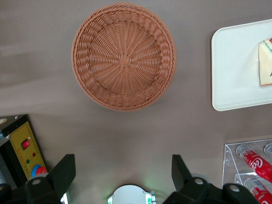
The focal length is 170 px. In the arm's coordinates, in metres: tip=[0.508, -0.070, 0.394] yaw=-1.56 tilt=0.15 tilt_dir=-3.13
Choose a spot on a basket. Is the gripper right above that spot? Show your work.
Basket: pixel (123, 56)
Spot straight below the gripper: (132, 82)
Error right in the picture ≈ -0.025 m
Error up in the picture ≈ 0.081 m
Picture right, in the arm's axes = (cos(yaw), sin(yaw)) = (cos(-1.56), sin(-1.56)) = (0.011, -1.000)
Picture up, in the arm's axes = (-sin(yaw), cos(yaw)) = (1.000, 0.011)
Move = error right × picture right + error up × picture up = -0.025 × (0.011, -1.000) + 0.081 × (1.000, 0.011) = (0.081, 0.026) m
Target = tip + move = (0.508, -0.070) + (0.081, 0.026) = (0.589, -0.044) m
Length of the move = √(0.081² + 0.026²) = 0.085 m
Lined up (within 0.02 m)? 0.085 ≥ 0.02, so no
